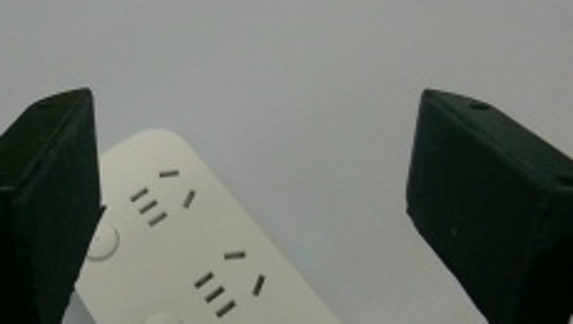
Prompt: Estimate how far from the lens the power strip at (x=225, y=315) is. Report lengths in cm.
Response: Close to 18.7 centimeters.

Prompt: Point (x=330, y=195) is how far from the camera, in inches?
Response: Depth: 9.7 inches.

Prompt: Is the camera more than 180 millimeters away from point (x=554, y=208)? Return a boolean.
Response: False

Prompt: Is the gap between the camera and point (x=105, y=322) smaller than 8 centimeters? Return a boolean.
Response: False

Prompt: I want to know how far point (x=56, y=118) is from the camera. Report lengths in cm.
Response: 9.1 centimeters, roughly.

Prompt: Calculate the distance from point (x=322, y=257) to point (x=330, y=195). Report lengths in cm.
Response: approx 3.0 centimeters

